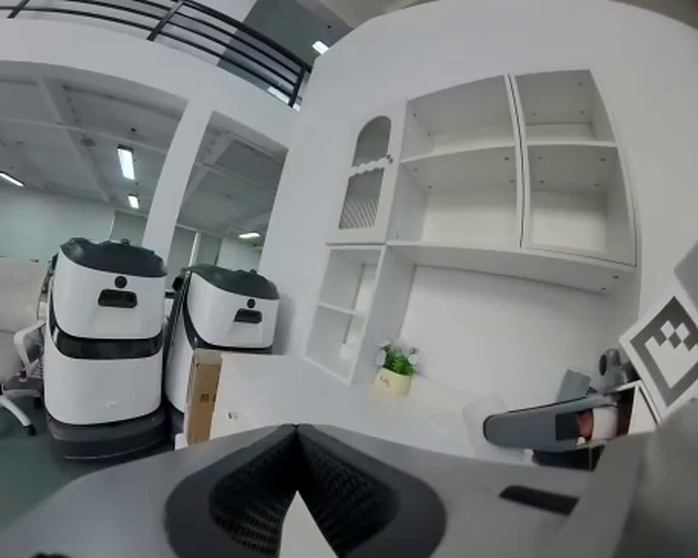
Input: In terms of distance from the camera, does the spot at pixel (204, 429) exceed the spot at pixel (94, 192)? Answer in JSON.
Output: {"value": false}
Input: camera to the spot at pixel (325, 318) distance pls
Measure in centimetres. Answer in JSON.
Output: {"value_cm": 98.5}
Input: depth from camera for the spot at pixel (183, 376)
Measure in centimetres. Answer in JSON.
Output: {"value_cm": 93.2}
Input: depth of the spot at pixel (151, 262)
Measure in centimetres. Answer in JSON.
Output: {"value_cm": 80.8}
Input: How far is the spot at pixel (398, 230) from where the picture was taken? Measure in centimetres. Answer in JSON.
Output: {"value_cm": 84.3}
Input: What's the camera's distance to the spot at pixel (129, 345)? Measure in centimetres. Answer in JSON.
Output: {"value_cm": 69.0}
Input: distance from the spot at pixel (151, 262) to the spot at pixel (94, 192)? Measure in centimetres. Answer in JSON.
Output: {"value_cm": 536.9}
